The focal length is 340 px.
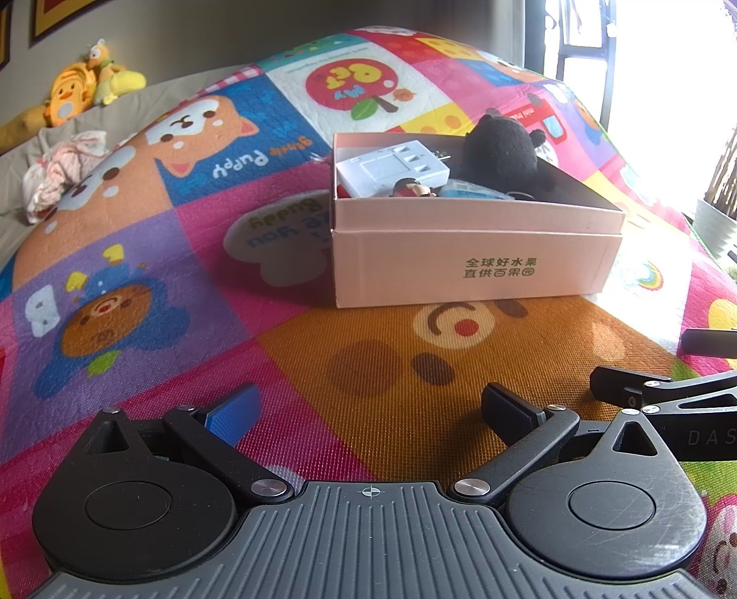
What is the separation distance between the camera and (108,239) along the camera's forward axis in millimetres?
253

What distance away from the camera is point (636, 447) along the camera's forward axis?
6.7cm

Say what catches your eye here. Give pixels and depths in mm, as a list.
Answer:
- colourful play mat [193,257]: 273 mm

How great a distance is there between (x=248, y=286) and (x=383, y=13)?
1.246m

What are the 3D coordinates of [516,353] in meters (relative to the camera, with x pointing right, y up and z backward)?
(0.083, -0.028, -0.181)

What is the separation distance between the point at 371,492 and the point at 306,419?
95mm

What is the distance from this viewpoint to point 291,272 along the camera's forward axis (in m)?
0.249

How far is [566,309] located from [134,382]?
0.907 feet

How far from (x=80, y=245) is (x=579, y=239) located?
1.370 ft

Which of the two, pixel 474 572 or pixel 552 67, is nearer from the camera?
pixel 474 572

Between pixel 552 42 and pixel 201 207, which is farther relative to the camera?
pixel 552 42

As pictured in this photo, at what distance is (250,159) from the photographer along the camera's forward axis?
1.114 feet

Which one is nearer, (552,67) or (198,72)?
(198,72)

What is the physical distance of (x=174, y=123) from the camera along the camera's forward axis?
33.6 centimetres

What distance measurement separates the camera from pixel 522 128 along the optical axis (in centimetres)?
27.2

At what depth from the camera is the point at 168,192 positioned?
295mm

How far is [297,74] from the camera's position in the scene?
41.3 cm

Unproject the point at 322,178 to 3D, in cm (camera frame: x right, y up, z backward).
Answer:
(-5.2, 13.6, -35.4)
